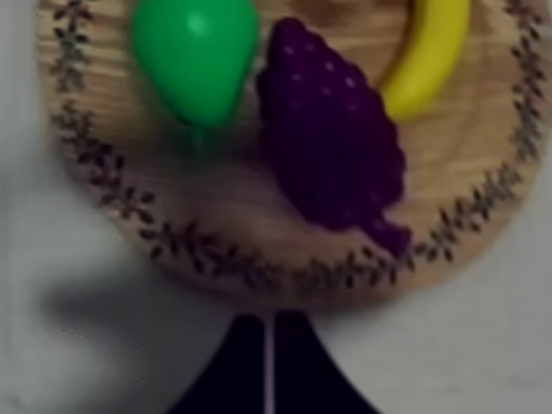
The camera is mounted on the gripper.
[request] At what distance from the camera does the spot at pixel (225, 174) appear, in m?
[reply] ~0.33 metres
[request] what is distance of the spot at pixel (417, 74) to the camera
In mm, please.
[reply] ~328 millimetres
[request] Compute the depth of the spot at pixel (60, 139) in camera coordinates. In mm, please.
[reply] ~314 millimetres
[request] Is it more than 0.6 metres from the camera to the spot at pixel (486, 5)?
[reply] nope
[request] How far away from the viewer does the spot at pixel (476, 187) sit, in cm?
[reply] ~35 centimetres
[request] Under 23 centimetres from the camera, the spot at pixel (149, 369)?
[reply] nope
